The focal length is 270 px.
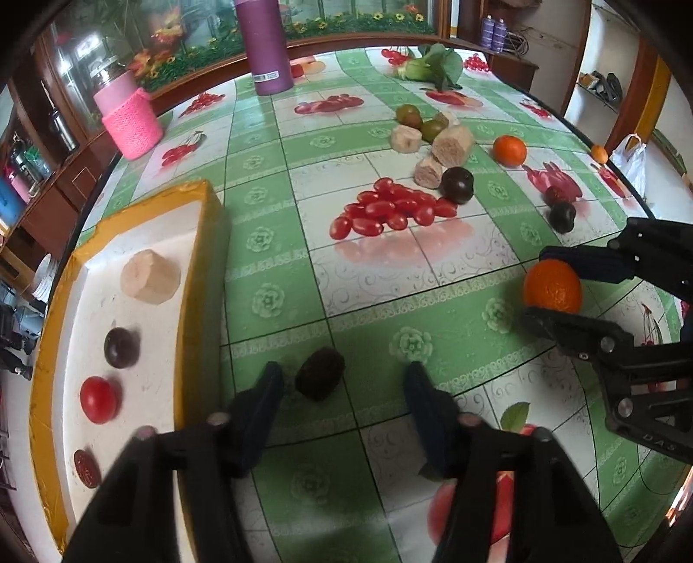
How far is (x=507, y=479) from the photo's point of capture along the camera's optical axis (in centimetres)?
9.3

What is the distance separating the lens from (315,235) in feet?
0.554

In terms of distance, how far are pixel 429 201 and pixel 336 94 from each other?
24.8 cm

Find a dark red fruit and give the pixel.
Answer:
[86,469]

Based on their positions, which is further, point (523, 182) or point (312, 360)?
point (523, 182)

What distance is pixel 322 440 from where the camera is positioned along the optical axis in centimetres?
11.4

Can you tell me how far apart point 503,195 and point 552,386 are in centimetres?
15.3

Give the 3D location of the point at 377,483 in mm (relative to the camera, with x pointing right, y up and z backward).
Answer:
(16, -87, -102)

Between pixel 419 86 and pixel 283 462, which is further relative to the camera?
pixel 419 86

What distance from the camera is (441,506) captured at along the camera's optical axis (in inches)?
3.63

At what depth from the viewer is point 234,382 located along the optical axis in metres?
0.130

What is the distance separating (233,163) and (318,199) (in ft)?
0.372

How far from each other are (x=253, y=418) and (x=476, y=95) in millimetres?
488

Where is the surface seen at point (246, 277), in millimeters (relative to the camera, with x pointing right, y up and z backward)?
(-60, 13, -159)

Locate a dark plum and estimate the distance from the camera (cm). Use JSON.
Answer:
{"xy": [121, 347], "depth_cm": 12.1}

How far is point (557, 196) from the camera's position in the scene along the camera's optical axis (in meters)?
0.161

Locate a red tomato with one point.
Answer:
(98, 399)

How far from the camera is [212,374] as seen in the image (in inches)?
4.62

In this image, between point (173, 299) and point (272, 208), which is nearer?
point (173, 299)

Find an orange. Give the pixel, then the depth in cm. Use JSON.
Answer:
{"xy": [552, 288], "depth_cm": 9.6}

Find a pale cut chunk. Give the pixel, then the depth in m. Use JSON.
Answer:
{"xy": [150, 274], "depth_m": 0.133}

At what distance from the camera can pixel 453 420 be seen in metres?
0.075
